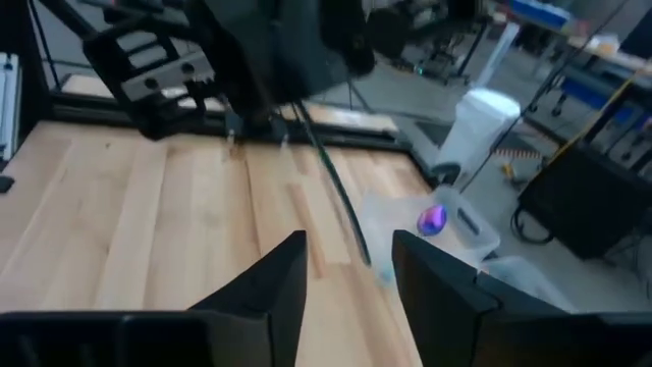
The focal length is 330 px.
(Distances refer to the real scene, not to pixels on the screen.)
Between pixel (325, 324) and pixel (471, 134), the distance is 215.3 cm.
The range from the camera to pixel (102, 205) is 44.6 cm.
The z-distance from the camera to pixel (325, 324) is 40.5 cm.
Pixel (60, 157) sits 49.1 cm from the camera.
How much farther pixel (471, 134) is than pixel (505, 265) from the camera: 172.5 cm.
From the look of it, pixel (100, 275) is 37.2 cm from the camera.
